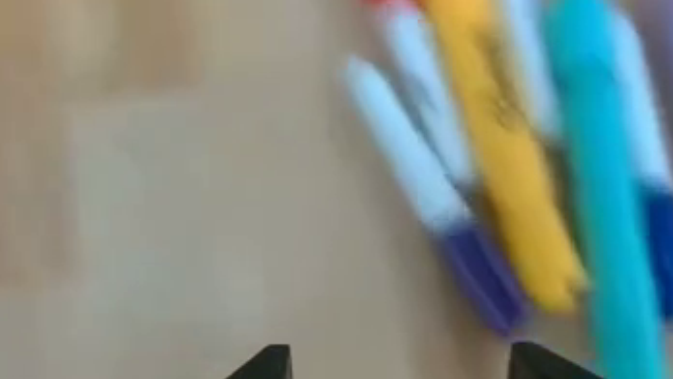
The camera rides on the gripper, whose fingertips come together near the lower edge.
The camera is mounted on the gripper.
1. In the end effector's frame, what displacement reaches the yellow marker @ <468, 33>? Use centimetres.
2.1 to the right, 5.6 up, 8.9 forward
